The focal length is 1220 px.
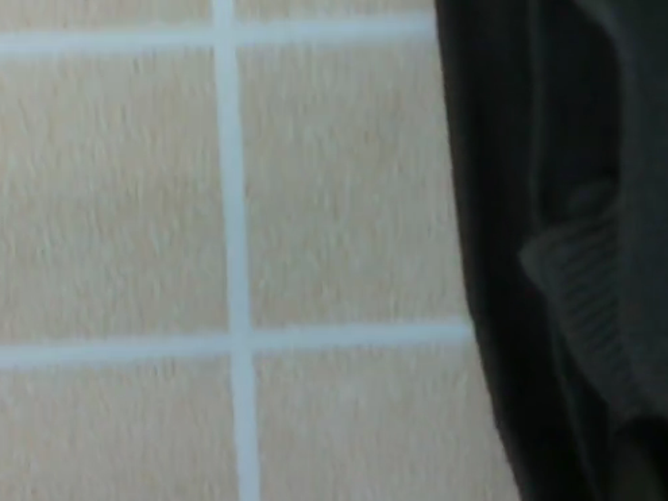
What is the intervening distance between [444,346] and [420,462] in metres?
0.01

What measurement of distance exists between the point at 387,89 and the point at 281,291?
0.03 metres

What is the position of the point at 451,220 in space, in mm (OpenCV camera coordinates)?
(14, -4, 149)

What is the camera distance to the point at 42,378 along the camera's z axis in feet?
0.49

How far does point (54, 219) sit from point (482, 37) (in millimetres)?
55

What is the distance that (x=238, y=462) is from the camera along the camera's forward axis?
0.500ft

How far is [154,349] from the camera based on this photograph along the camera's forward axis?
0.15 meters

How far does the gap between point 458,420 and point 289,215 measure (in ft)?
0.11

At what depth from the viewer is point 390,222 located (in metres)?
0.15

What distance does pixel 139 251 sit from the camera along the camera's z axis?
0.15 m

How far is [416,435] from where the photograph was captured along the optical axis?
6.06 inches

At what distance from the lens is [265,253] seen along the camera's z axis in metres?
0.15

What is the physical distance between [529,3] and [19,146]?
0.06 m

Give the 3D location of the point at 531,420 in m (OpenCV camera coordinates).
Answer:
(0.023, 0.020, 0.148)

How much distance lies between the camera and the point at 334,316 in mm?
150

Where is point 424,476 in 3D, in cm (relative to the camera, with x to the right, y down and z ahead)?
(1.1, 2.8, 15.5)

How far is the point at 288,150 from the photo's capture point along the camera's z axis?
0.15 meters
